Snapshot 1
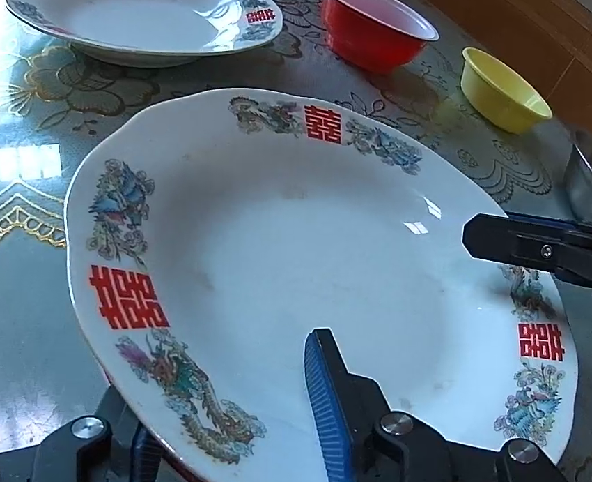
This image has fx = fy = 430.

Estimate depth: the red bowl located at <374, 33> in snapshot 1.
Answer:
31.8 centimeters.
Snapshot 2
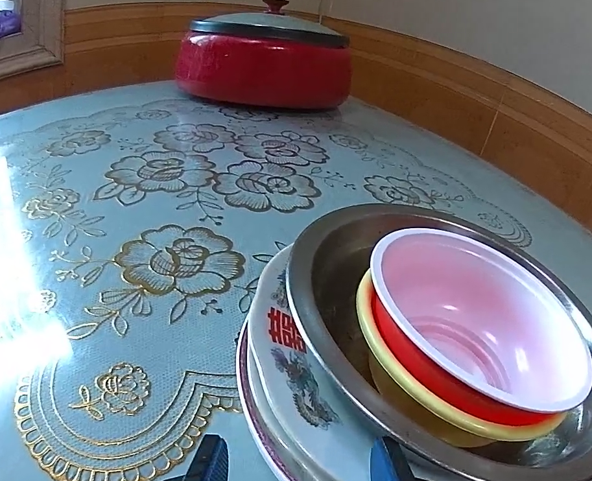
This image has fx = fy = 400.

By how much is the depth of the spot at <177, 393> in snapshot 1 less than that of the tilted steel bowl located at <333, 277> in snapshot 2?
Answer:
9.6 centimeters.
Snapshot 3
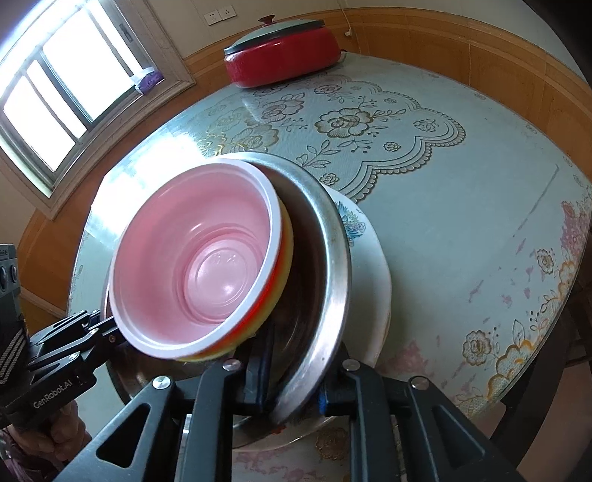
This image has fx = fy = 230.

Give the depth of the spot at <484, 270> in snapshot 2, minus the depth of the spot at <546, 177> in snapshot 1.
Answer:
-18.0 centimeters.
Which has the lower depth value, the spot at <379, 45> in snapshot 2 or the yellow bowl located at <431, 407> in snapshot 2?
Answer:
The yellow bowl located at <431, 407> in snapshot 2.
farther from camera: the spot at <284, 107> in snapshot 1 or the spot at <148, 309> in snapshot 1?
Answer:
The spot at <284, 107> in snapshot 1.
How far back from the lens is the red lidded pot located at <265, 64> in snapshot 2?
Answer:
60.2 centimeters.
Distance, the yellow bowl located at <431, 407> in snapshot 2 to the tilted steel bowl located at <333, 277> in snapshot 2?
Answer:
7.9 centimeters.
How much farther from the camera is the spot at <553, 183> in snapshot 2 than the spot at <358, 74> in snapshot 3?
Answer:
73.0 centimeters.
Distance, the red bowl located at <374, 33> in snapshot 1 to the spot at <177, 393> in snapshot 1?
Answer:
31.9 centimeters.
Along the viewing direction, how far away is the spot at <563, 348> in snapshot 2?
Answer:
15.9 centimeters.
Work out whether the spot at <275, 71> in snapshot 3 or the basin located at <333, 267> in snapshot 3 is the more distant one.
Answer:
The spot at <275, 71> in snapshot 3.
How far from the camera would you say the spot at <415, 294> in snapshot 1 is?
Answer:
18.5 centimeters.
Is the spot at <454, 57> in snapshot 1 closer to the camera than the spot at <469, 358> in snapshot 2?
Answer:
No.
